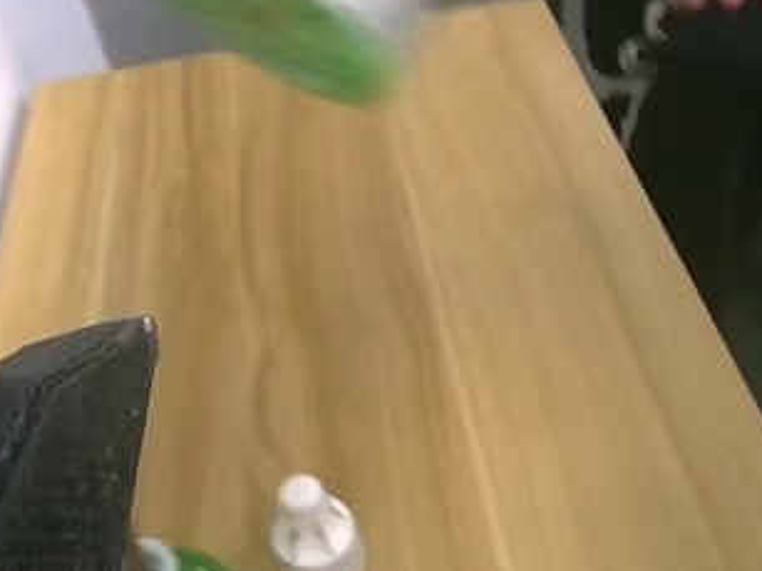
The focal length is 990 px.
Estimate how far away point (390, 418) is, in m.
0.35
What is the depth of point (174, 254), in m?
0.43
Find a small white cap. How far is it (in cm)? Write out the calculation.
Pixel: (316, 535)
Opposite edges: (273, 556), (353, 516)
Size in pixels = sqrt((353 - 273)**2 + (556 - 516)**2) = 89 px
True size ~ 2.7 cm
Depth = focal length * true size / size in pixels = 990 * 2.7 / 89 = 30.0 cm
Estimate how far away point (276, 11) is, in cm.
14.3
